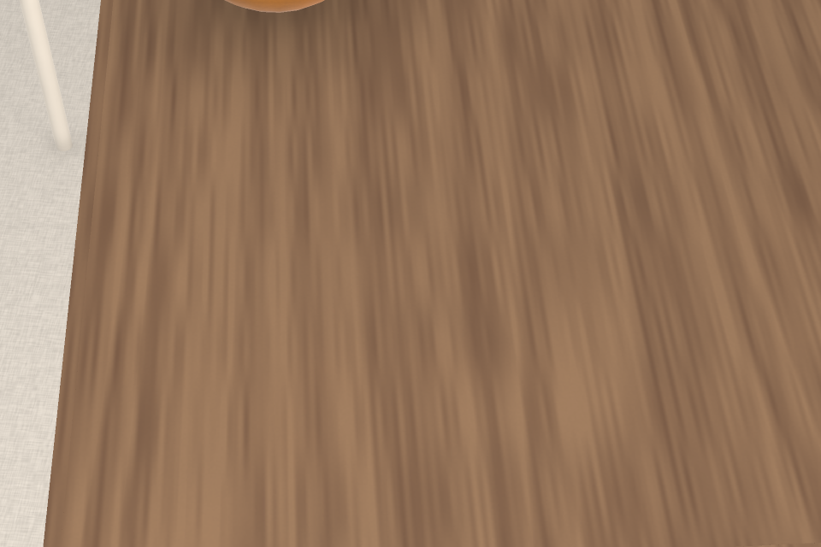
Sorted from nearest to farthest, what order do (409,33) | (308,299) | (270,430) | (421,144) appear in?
1. (270,430)
2. (308,299)
3. (421,144)
4. (409,33)

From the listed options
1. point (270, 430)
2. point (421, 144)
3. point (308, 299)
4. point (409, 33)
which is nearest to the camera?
point (270, 430)

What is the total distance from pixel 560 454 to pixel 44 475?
5.459ft

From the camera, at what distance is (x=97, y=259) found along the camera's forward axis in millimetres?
373

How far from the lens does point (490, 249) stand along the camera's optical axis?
0.380 metres

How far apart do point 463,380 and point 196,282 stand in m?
0.078

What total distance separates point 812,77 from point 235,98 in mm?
181

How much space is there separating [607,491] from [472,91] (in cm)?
14.3

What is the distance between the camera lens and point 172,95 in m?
0.414

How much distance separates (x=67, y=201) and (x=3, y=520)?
1.896 feet

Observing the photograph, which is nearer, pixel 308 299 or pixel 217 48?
pixel 308 299

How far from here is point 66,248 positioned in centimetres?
214.3

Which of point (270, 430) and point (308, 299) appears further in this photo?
point (308, 299)

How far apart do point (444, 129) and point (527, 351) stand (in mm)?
84

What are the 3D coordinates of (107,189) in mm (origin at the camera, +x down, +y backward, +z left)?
(-24, -389, 87)

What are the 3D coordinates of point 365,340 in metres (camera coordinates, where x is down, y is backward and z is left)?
(0.018, -0.360, 0.012)

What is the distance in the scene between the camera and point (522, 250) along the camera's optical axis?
38.1 cm

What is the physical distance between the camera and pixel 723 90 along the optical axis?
42.4 centimetres

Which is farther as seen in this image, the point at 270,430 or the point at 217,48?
the point at 217,48

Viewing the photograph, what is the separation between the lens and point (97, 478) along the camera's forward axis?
33.2 cm

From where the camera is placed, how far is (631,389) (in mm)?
353

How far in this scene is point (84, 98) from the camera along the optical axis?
7.701 feet

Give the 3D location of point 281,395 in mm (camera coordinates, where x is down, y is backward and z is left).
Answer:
(31, -348, 33)
